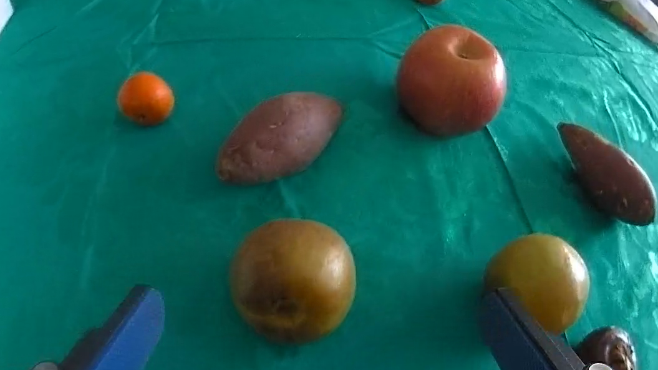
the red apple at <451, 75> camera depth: 19.6 cm.
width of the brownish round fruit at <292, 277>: 4.6 cm.
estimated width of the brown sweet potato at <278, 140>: 3.8 cm.
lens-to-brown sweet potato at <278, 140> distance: 17.7 cm.
